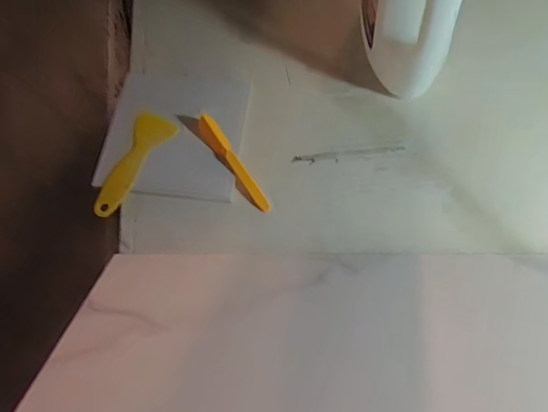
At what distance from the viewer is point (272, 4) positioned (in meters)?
0.582

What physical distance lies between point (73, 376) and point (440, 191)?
1.222 feet

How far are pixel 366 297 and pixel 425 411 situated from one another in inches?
3.88

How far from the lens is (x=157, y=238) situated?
44.4cm

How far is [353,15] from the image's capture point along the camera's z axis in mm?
567

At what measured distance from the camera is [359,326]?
0.373m

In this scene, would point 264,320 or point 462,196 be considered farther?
point 462,196

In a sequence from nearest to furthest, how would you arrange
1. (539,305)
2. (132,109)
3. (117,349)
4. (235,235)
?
1. (117,349)
2. (539,305)
3. (235,235)
4. (132,109)

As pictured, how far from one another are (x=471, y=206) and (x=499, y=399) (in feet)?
0.615

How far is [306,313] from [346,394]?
7.0 cm

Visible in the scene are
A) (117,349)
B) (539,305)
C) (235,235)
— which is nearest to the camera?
(117,349)

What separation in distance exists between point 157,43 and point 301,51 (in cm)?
17.8

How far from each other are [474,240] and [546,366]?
0.427 feet

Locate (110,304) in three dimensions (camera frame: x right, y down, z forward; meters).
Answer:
(-0.140, 0.084, 0.377)

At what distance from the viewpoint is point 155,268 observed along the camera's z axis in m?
0.413

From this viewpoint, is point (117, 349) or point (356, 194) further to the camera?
point (356, 194)

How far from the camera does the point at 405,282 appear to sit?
398mm

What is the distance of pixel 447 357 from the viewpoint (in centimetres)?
35.7

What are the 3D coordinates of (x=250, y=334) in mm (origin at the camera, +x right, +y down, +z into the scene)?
(-19, 106, 365)

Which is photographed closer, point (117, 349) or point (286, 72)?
point (117, 349)

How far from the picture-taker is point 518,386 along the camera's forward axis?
33.7 cm

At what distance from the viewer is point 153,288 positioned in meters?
0.393

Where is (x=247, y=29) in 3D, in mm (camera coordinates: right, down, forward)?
(-34, -224, 561)
